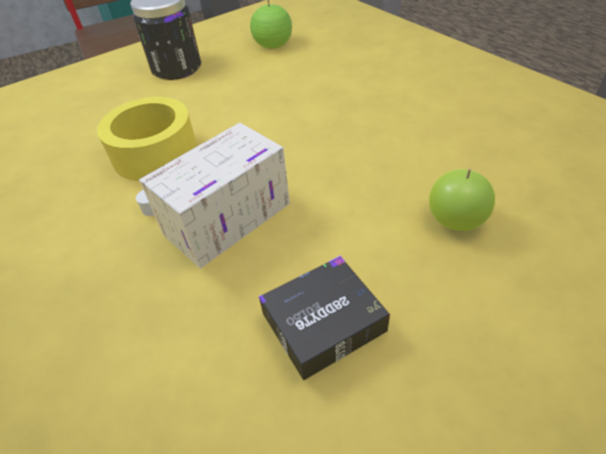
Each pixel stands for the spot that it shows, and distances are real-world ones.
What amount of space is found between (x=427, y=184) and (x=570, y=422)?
256 mm

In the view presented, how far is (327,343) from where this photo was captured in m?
0.33

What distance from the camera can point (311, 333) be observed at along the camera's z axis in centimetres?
33.4

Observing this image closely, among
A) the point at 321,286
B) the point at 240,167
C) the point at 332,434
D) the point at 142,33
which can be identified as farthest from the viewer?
the point at 142,33

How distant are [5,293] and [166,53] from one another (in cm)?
39.6

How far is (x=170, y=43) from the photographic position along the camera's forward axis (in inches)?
24.92

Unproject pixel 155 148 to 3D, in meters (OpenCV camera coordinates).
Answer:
(-0.162, -0.086, 0.488)

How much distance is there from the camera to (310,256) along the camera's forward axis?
422 millimetres

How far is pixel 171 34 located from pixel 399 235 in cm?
44.1

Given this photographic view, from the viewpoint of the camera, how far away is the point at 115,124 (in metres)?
0.53

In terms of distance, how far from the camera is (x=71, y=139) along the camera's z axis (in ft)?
1.92

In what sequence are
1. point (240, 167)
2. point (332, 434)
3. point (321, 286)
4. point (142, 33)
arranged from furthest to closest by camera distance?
point (142, 33) → point (240, 167) → point (321, 286) → point (332, 434)

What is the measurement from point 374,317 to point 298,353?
0.212ft

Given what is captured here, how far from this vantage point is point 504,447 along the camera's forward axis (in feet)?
0.98

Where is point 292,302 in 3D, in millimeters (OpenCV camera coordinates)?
(-9, 60, 355)

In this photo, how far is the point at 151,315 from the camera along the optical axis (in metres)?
0.39

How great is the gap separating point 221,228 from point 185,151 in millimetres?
153

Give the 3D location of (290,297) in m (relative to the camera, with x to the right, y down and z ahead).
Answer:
(-0.010, 0.057, 0.358)

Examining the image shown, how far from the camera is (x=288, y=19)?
696 millimetres

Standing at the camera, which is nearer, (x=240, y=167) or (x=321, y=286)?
(x=321, y=286)

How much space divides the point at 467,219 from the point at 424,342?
12.1 centimetres

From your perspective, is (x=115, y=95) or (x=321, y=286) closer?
(x=321, y=286)

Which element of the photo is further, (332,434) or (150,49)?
(150,49)
